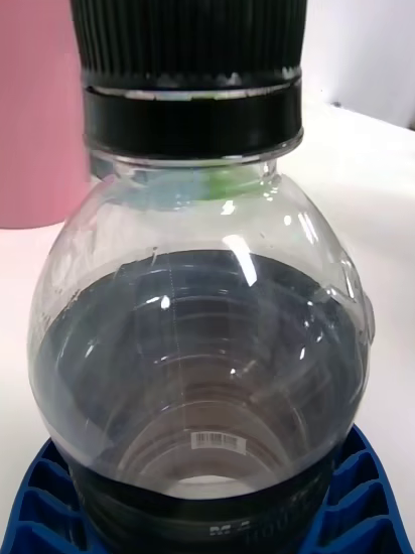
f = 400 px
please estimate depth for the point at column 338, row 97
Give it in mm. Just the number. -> 1022
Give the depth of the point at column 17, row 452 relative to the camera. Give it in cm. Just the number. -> 23.5
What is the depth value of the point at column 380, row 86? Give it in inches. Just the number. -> 45.0
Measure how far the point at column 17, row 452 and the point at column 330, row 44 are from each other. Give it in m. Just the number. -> 0.980
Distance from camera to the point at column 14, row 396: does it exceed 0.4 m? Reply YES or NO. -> NO
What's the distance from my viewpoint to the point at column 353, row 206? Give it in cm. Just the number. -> 55.6
